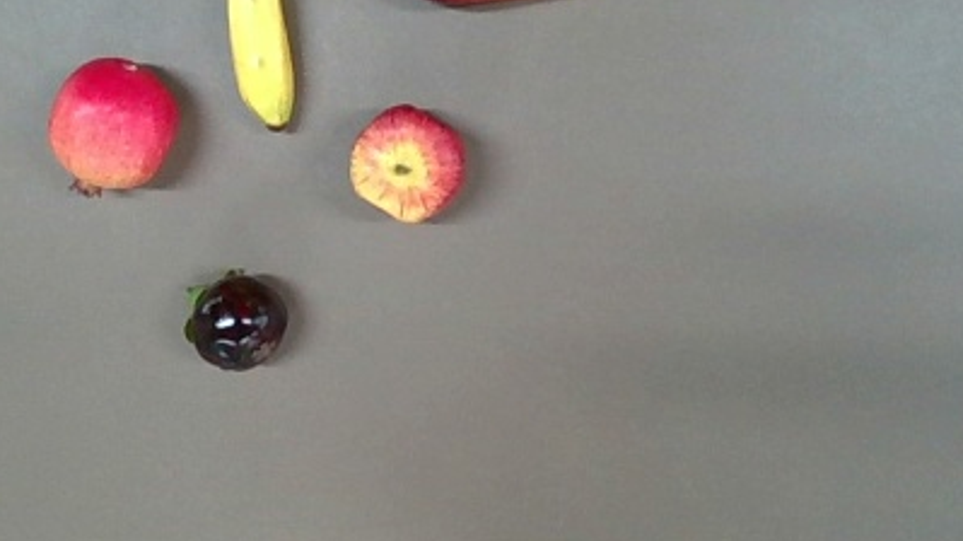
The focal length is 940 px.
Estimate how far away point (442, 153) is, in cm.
53.9
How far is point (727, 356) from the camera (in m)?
0.606
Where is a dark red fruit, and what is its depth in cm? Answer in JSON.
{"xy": [237, 320], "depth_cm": 58.0}
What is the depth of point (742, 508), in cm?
62.1
